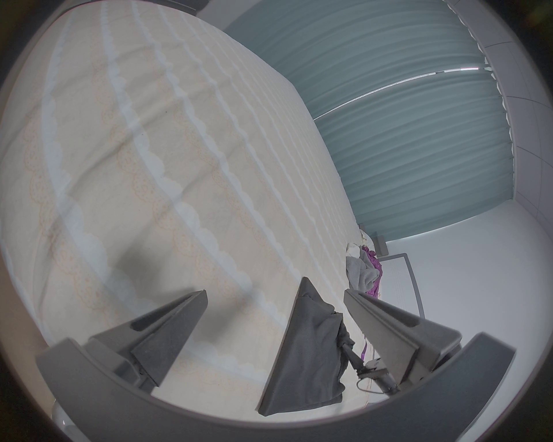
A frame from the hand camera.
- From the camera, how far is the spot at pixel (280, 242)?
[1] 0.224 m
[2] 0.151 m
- 1
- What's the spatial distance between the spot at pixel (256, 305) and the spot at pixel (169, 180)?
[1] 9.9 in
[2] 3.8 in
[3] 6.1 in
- 3
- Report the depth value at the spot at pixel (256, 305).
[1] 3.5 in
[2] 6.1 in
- 2
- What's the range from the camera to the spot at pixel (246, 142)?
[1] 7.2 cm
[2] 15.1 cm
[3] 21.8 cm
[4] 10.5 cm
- 3
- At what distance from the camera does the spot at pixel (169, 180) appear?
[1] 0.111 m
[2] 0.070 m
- 1
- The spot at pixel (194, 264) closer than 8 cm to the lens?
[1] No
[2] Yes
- 1
